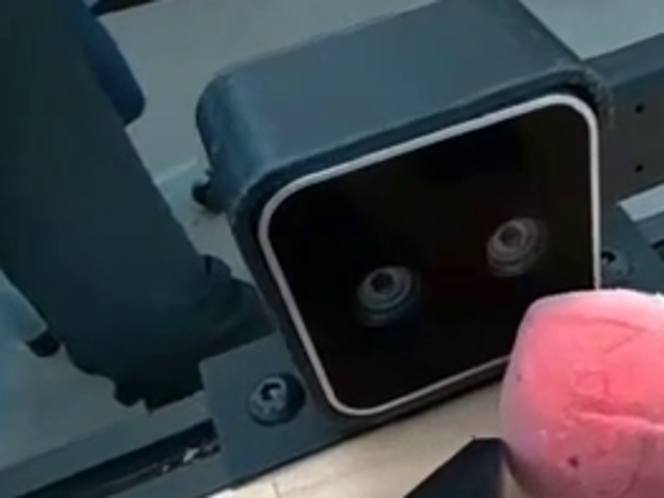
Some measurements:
What's the distance to point (484, 232) from the camera position?
A) 10.3 centimetres B) 21.5 centimetres C) 45.1 centimetres D) 94.7 centimetres
A

Find out if point (64, 225) is farther than 90 centimetres from the camera
A) No B) Yes
A

Depth check: is point (426, 338) in front of the pink round fruit at (607, 408) from the camera's point of view?
A) Yes B) No
B

Which one's further back, point (124, 116) or point (486, 69)?
A) point (124, 116) B) point (486, 69)
A

What distance separates point (476, 459) from the camera?
A) 9.3 centimetres B) 17.1 centimetres
A

Estimate depth: point (212, 333).
A) 95.7 centimetres B) 58.8 centimetres
B

Could you work out the distance between point (64, 225) and the pink round fruit at (607, 408)?
A) 16.3 centimetres B) 8.8 centimetres C) 30.1 centimetres D) 55.7 centimetres
D

